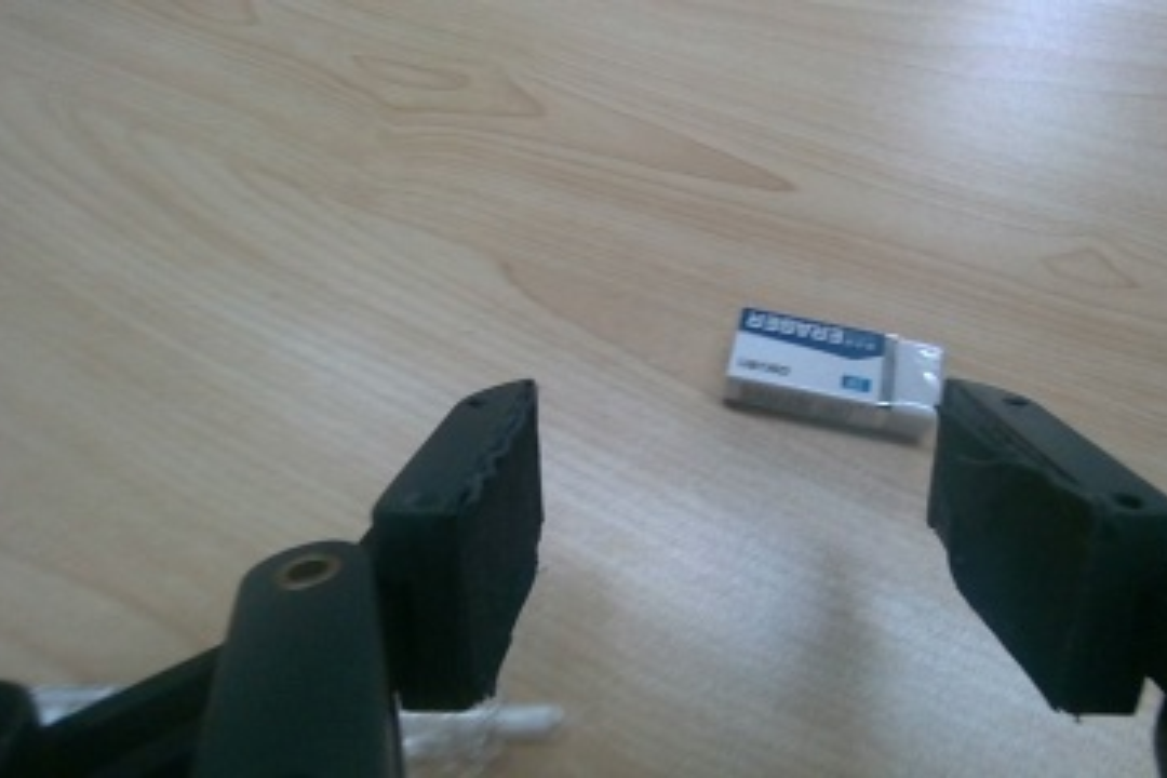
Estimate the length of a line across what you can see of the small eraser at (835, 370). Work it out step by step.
True size: about 1.9 cm
Edges: (826, 418), (844, 326)
Size in pixels = sqrt((844 - 826)^2 + (418 - 326)^2) = 94 px
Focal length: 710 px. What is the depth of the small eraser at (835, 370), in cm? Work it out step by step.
Distance from the camera = focal length * true size / size in pixels = 710 * 1.9 / 94 = 14.4 cm
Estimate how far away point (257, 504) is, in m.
0.142
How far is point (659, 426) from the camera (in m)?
0.149
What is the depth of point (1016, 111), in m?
0.190
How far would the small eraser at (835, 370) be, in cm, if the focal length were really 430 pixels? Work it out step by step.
Distance from the camera = focal length * true size / size in pixels = 430 * 1.9 / 94 = 8.7 cm
